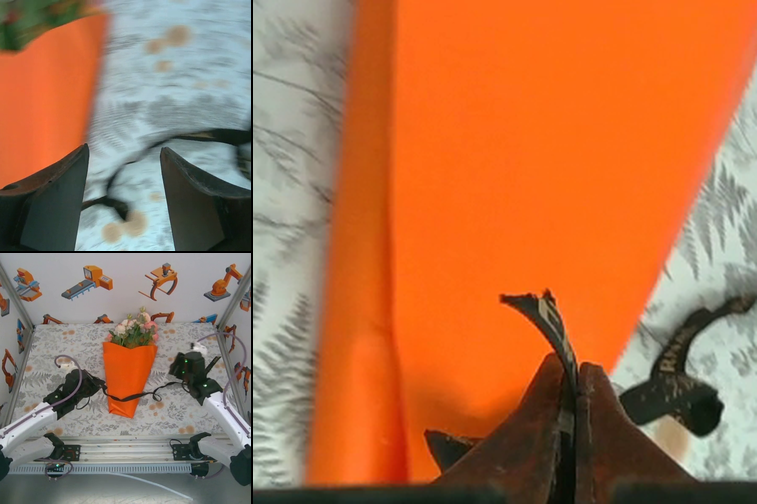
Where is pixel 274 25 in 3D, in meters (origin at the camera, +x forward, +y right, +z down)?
(0.261, -0.086, -0.084)

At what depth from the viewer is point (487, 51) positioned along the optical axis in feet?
0.881

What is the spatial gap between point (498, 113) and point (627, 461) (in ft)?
0.683

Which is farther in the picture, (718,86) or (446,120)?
(718,86)

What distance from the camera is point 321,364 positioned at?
0.257 m

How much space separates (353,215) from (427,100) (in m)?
0.051

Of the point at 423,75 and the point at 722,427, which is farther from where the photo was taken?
the point at 722,427

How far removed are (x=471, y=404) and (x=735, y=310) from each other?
259 millimetres

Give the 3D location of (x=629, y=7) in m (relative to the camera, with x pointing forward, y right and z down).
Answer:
(0.317, 0.060, -0.116)

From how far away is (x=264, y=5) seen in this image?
0.258m

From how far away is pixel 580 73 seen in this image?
0.301 metres

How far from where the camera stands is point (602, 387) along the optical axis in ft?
0.392

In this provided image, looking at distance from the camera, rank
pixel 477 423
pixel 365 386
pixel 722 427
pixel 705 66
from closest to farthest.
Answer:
pixel 365 386
pixel 477 423
pixel 705 66
pixel 722 427

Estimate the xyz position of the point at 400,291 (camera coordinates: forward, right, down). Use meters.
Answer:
(0.246, -0.037, 0.015)

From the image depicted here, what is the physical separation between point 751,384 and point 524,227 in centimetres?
29.3

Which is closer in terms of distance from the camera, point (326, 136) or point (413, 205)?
point (413, 205)

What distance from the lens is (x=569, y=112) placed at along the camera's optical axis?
29.9 centimetres

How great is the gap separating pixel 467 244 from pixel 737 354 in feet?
0.954

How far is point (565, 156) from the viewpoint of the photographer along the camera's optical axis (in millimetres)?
299

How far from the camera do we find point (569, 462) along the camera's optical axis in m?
0.089

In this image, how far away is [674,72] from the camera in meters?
0.344

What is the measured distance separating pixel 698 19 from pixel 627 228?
4.82 inches

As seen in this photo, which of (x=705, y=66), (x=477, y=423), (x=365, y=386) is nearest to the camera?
(x=365, y=386)
